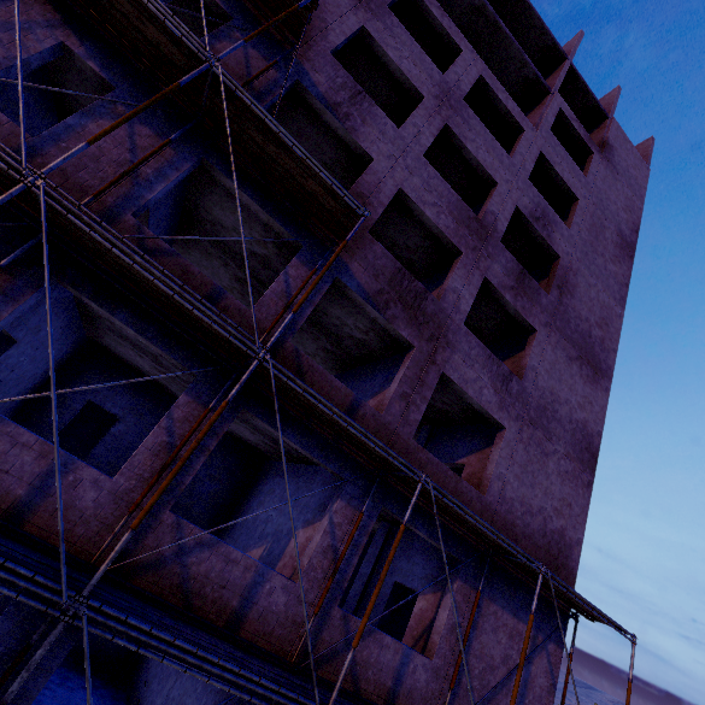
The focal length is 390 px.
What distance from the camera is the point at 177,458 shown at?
717 centimetres

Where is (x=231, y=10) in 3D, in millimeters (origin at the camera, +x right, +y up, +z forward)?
(-3081, 8774, 9752)

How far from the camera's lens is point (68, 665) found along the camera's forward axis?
1139cm

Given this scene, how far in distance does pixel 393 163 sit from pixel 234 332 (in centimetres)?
816

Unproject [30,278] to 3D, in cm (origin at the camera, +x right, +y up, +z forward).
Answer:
(-546, 126, 659)

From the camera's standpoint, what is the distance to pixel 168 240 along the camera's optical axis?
12.8 meters

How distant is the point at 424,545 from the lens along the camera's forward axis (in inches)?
467

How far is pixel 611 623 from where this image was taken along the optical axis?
33.1 ft

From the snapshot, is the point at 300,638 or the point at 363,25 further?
the point at 363,25

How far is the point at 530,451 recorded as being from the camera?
12.1 m

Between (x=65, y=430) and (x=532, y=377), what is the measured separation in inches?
717

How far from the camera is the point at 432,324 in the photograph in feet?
36.2

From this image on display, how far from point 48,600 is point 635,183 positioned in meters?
28.2

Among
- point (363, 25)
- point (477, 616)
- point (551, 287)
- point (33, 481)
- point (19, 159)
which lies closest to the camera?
point (19, 159)

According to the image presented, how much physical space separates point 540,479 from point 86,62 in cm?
1552

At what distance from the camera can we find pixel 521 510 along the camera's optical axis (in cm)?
1133

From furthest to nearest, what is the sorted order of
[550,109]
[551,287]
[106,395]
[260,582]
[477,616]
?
[550,109] → [551,287] → [106,395] → [477,616] → [260,582]

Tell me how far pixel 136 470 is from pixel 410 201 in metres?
10.0

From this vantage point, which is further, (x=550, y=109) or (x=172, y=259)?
(x=550, y=109)

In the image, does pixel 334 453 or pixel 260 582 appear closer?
pixel 260 582

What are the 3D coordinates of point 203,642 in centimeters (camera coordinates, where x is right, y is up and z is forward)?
(-222, -431, 583)

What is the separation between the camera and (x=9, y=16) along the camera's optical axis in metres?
7.20

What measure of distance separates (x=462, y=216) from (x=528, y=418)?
6.96 metres
